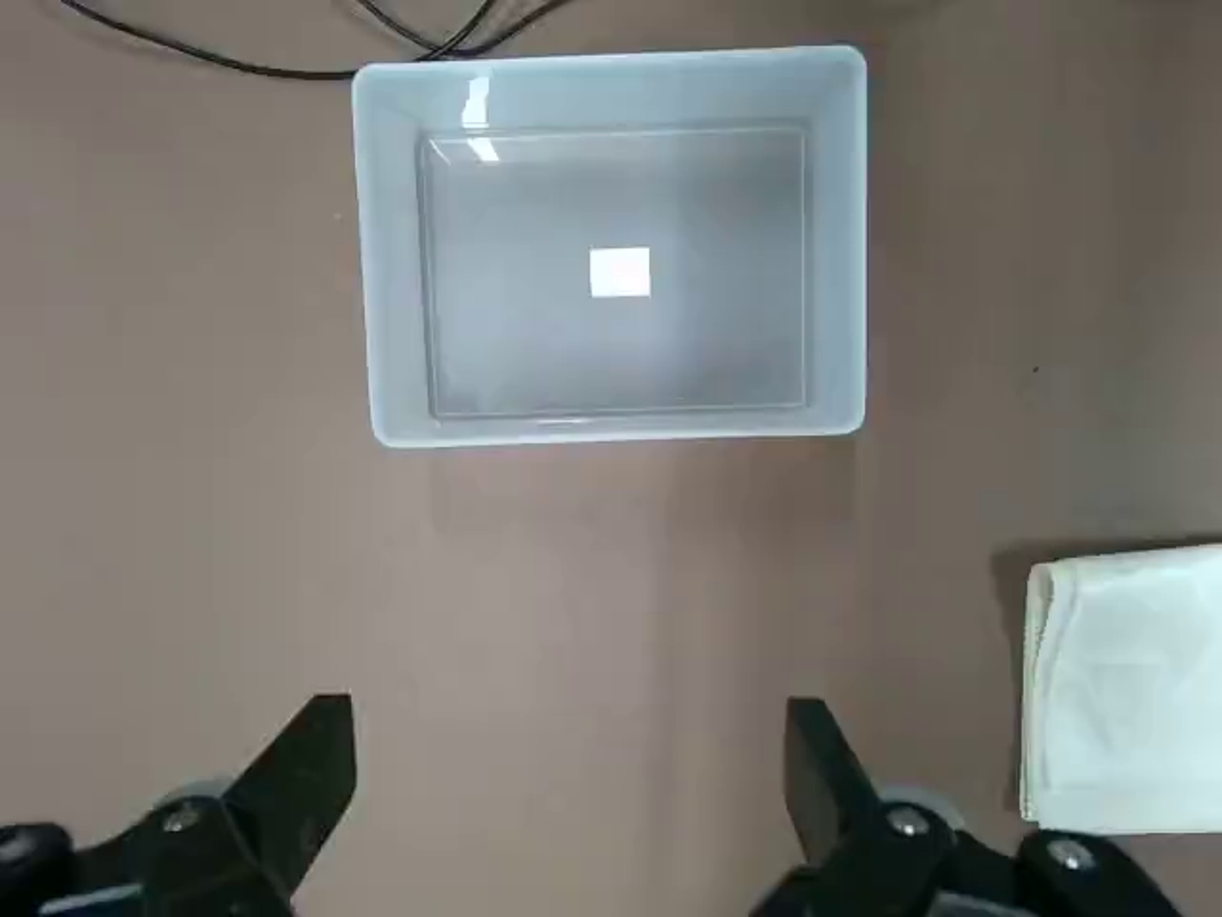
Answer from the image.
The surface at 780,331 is 0.0 centimeters above the tabletop.
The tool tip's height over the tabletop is 43.2 centimeters.
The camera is 58.2 centimeters above the tabletop.
